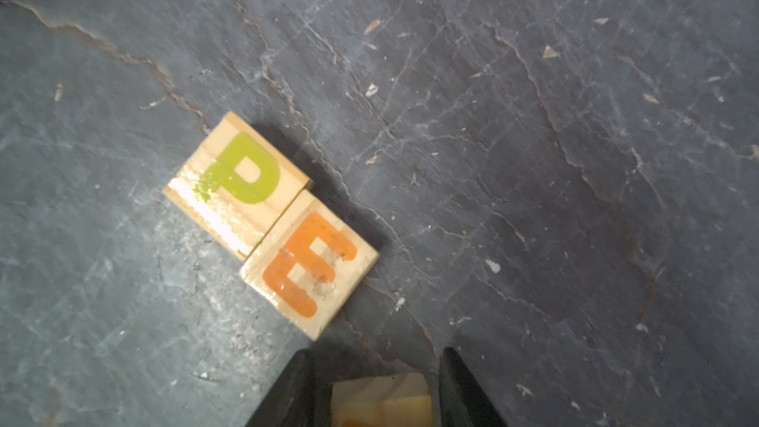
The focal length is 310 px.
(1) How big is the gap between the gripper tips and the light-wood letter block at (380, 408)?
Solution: 9 mm
